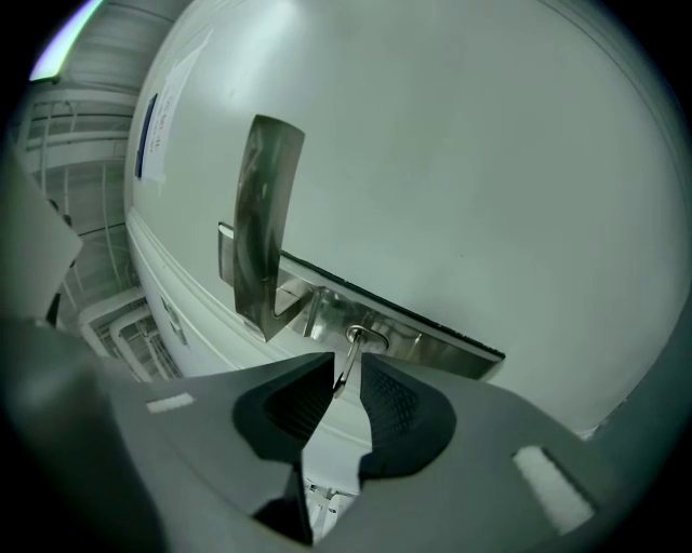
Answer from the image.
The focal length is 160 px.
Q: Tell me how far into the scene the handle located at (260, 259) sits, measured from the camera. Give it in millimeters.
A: 69 mm.
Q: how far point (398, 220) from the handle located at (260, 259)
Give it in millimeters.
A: 79 mm.
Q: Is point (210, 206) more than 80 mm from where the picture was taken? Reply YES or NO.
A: YES.
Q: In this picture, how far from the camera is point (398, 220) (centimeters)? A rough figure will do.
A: 9 cm.
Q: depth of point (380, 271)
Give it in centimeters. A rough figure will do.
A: 11 cm.
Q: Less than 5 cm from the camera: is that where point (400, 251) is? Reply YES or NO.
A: NO.
